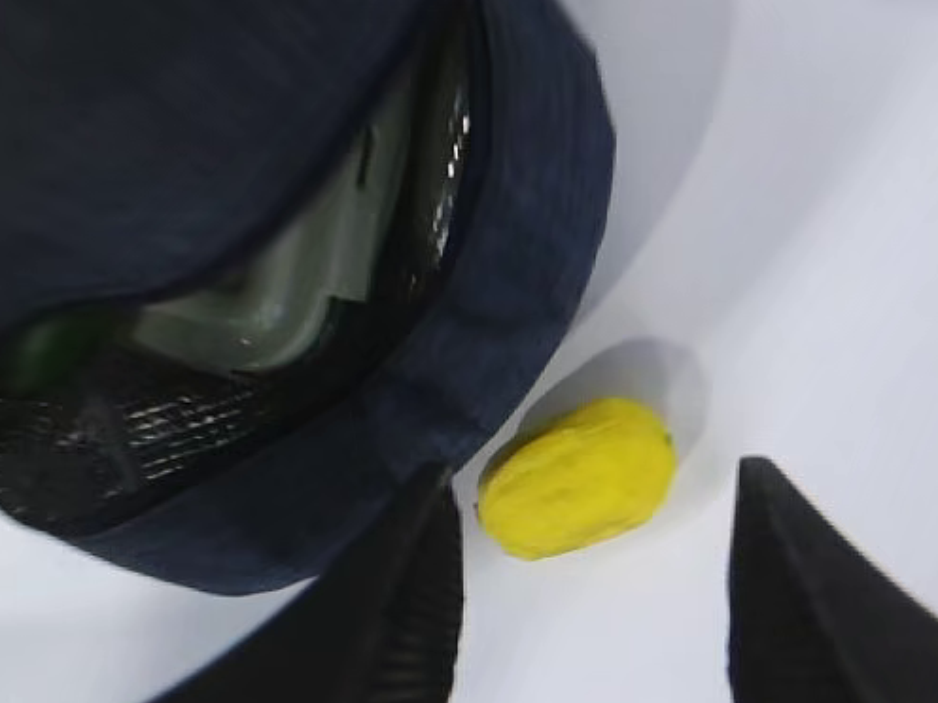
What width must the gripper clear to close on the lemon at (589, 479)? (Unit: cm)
4.3 centimetres

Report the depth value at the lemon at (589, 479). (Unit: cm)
30.5 centimetres

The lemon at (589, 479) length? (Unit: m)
0.070 metres

